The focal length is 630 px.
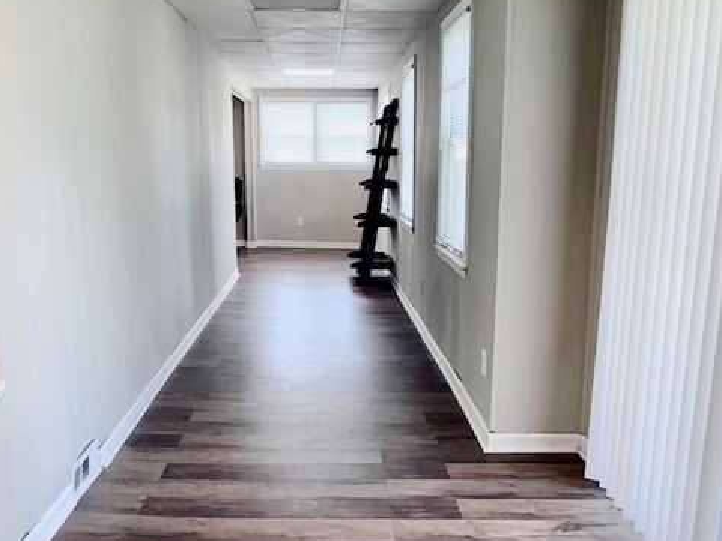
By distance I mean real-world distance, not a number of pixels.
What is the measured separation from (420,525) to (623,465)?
780mm

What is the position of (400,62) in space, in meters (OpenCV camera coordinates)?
(0.38, -1.99, 6.00)

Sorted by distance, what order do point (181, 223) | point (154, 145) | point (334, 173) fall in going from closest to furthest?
point (154, 145) → point (181, 223) → point (334, 173)

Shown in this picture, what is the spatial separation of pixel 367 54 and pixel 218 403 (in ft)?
12.0

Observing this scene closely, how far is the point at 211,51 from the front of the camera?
16.7 feet

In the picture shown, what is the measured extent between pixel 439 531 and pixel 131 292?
1.80 meters

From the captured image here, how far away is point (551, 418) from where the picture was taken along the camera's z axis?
285cm

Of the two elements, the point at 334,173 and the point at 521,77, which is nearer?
the point at 521,77

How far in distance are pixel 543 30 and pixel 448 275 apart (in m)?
1.62

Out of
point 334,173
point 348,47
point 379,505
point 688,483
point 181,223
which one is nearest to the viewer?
point 688,483

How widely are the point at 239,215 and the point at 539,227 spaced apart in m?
6.84

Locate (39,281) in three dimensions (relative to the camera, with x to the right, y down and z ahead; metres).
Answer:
(-1.08, 0.04, 2.06)

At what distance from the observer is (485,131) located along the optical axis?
293 centimetres

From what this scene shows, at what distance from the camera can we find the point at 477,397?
3092 millimetres

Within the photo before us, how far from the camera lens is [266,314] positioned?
530 centimetres

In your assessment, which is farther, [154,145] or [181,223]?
[181,223]

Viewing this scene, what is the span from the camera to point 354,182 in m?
9.04

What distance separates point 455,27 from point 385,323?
7.80 feet

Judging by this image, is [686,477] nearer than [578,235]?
Yes

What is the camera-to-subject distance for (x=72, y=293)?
7.59 ft

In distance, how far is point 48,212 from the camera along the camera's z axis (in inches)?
83.1

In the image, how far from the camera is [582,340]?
2785 millimetres

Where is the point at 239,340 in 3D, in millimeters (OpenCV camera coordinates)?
(-887, 510, 4537)
